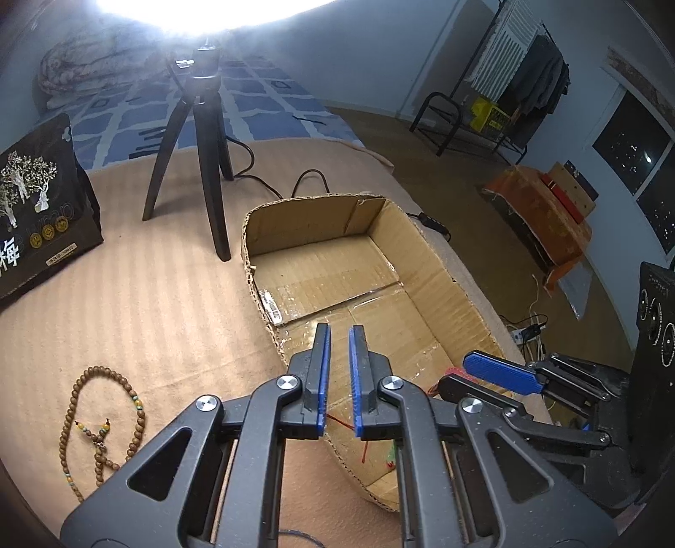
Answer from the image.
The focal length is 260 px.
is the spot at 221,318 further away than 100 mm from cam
Yep.
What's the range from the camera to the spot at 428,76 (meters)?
About 1.540 m.
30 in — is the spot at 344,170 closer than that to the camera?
Yep.
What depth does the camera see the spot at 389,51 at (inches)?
Its depth is about 50.4 in.
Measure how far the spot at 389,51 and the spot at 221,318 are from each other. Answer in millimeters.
Estimated: 1887 mm.
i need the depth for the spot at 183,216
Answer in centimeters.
The spot at 183,216 sits about 26.3 cm away.
